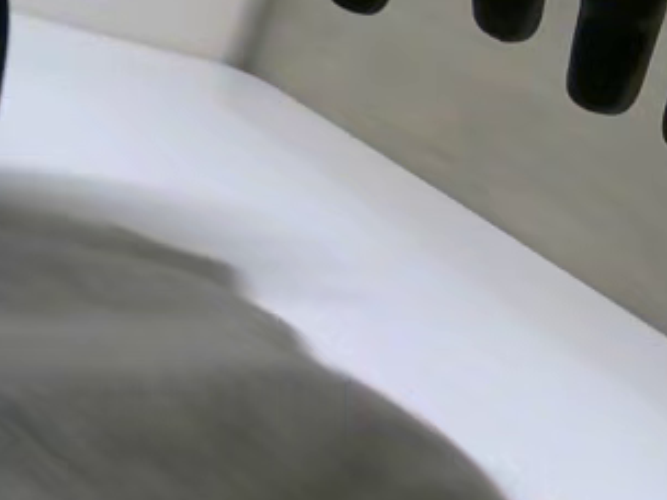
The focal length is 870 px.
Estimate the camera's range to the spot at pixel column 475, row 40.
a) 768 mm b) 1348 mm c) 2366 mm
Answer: a) 768 mm
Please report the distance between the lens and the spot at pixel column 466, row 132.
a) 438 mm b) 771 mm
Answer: b) 771 mm
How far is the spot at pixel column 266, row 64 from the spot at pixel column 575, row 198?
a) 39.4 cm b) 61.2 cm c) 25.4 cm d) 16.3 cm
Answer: a) 39.4 cm
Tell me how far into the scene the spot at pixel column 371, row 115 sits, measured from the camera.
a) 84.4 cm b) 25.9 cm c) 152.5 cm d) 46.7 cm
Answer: a) 84.4 cm
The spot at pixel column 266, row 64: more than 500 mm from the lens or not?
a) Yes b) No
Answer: a) Yes
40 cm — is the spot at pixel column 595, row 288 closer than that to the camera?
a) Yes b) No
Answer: b) No
